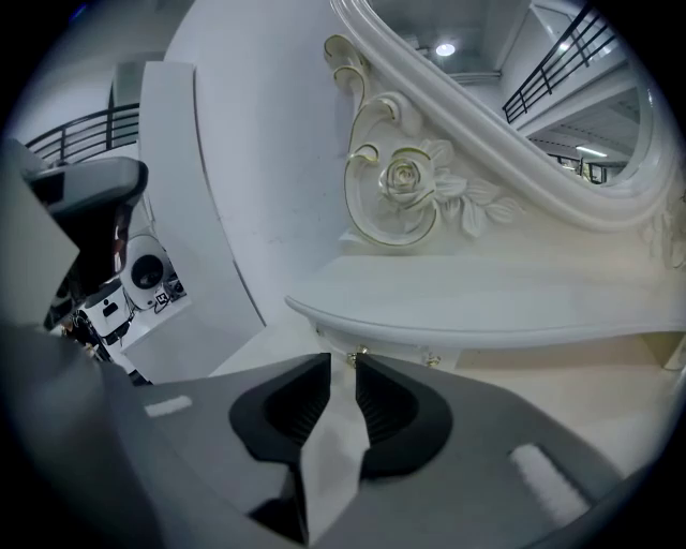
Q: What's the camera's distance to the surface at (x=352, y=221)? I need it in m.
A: Along the camera's viewing axis, the surface at (x=352, y=221) is 0.222 m out.
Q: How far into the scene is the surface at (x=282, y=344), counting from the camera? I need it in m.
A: Seen from the camera, the surface at (x=282, y=344) lies at a depth of 0.240 m.
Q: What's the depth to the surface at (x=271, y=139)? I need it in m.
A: Looking through the camera, the surface at (x=271, y=139) is about 0.281 m away.
